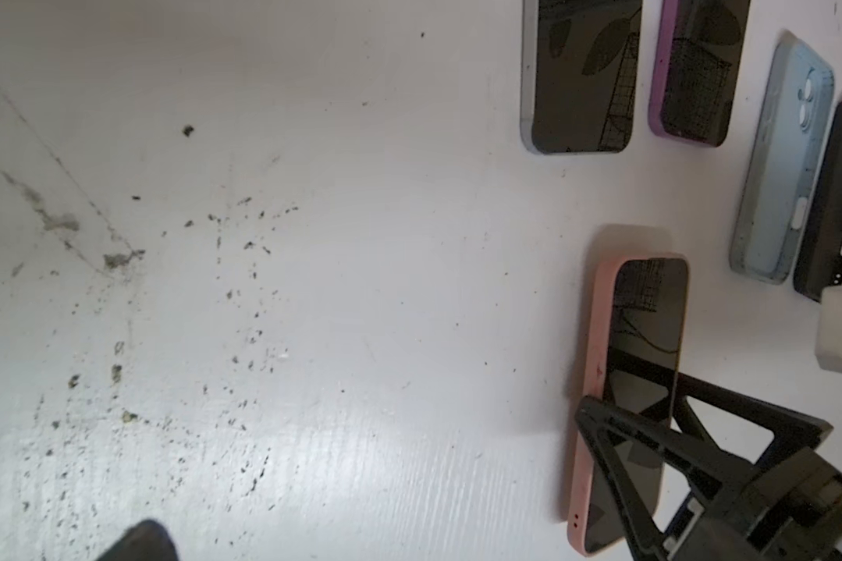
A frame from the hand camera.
Would lifting the pink phone case seen at (x=598, y=331) straight up in the picture leave it on the right side of the image? yes
To push the blue-grey case seen at (x=801, y=81) aside, should the gripper travel along the left or right part of the frame? right
Panning which way, left or right, would be a mistake if you want the blue-grey case seen at (x=801, y=81) centred in the shot? left
